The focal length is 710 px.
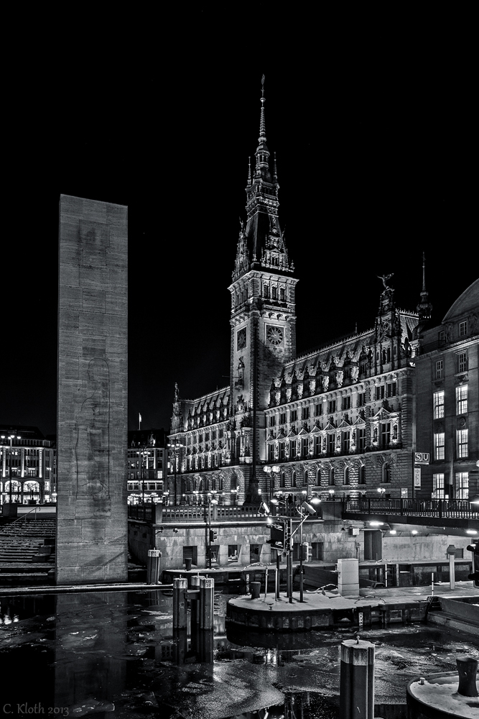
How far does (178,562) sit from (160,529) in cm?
315

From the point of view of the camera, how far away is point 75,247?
4622 centimetres

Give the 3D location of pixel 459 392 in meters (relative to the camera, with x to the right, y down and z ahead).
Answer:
(20.90, 3.18, 67.88)

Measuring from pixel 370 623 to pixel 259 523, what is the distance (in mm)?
26364

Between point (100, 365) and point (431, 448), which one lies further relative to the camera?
point (431, 448)

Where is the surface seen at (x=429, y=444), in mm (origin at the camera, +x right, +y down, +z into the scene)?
(18817, 8415, 70562)

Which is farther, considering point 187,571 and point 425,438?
point 425,438

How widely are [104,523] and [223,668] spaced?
59.7ft

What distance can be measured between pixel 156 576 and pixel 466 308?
1512 inches

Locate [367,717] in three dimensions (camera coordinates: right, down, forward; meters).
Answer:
(3.28, 9.18, 18.30)

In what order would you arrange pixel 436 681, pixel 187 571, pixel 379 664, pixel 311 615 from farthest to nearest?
pixel 187 571, pixel 311 615, pixel 379 664, pixel 436 681

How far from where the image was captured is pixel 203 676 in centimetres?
2711

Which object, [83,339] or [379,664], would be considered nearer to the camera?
[379,664]

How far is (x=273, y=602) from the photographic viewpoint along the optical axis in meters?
39.0

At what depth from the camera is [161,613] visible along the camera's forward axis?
40.3 m

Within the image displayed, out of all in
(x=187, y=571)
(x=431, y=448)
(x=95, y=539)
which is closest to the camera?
(x=95, y=539)

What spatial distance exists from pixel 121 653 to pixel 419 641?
14429mm

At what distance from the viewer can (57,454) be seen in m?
44.6

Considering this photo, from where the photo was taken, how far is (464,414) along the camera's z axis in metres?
66.5

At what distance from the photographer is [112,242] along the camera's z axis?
155 feet

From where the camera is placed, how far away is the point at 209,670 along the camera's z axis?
92.3 ft

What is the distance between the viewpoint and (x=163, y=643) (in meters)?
32.5

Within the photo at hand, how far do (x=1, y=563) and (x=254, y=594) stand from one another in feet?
98.4
